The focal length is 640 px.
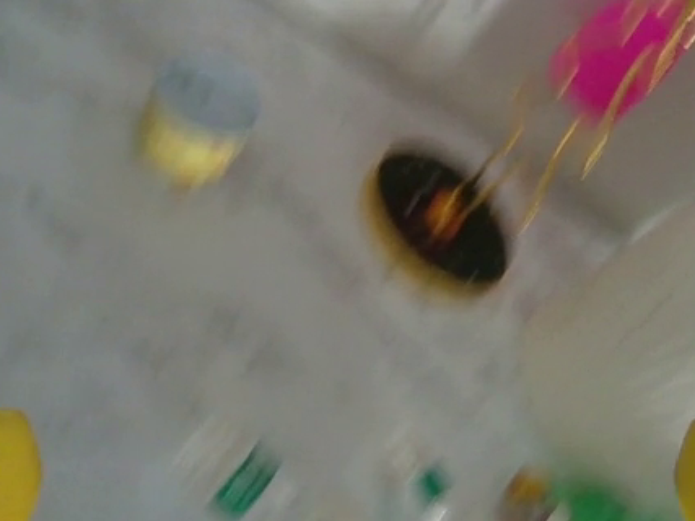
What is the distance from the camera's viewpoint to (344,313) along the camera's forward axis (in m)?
0.487

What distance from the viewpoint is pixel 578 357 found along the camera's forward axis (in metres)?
0.489

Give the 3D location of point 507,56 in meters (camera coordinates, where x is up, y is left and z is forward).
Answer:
(0.202, -0.158, 0.625)

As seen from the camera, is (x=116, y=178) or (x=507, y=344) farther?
(x=507, y=344)

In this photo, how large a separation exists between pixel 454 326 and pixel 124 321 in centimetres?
26.9

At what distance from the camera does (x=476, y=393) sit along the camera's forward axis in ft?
1.692

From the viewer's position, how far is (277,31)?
1.973 ft

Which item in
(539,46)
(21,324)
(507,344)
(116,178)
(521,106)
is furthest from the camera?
(521,106)

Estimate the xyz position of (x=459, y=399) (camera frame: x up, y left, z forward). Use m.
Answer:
(-0.109, -0.088, 0.503)

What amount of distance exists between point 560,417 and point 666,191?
1.091 feet

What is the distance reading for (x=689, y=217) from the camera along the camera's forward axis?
17.39 inches

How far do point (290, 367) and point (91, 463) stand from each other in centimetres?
14.1

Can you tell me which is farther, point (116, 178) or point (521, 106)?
point (521, 106)

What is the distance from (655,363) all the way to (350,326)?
0.699ft

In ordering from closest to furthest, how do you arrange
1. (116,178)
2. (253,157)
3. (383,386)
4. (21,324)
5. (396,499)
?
(21,324) < (396,499) < (116,178) < (383,386) < (253,157)

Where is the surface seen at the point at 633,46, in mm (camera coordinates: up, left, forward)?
(169, -227, 496)

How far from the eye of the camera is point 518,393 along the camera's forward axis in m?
0.537

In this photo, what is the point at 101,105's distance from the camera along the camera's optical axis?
46.5 centimetres

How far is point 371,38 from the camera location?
2.125 ft

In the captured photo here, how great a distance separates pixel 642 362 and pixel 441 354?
0.492 ft

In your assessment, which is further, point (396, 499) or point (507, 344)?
point (507, 344)

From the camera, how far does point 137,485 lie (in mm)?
358

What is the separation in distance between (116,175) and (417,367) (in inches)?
10.39
